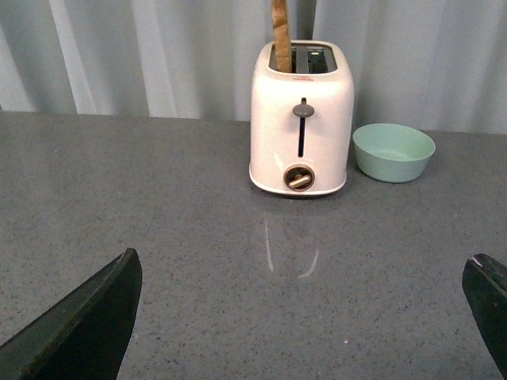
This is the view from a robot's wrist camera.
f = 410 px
distance from camera to the cream toaster - 45.3 centimeters
the cream toaster lateral side - right
